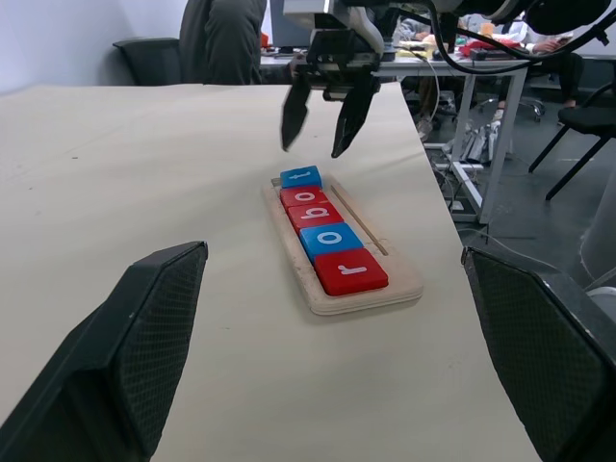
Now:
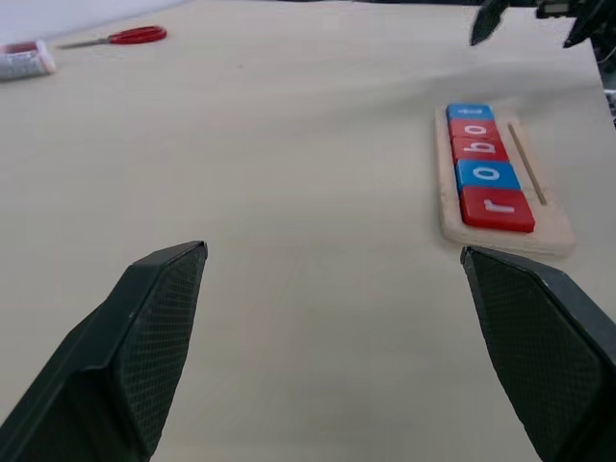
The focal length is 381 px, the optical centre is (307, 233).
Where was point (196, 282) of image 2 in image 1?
on the gripper
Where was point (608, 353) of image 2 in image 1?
on the gripper
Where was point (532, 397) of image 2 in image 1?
on the gripper
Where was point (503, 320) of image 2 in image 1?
on the gripper
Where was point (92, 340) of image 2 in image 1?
on the gripper
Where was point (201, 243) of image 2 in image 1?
on the gripper
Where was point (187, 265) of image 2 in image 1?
on the gripper
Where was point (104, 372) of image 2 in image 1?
on the gripper
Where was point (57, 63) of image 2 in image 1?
out of view
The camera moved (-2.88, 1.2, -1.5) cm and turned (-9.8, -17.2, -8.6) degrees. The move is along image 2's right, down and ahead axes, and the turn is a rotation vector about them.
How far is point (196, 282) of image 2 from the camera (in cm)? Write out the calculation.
In image 1: it moves with the camera, so can't triangulate
Depth ~ 9.6 cm
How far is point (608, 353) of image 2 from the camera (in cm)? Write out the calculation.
In image 1: it moves with the camera, so can't triangulate
Depth ~ 5.7 cm
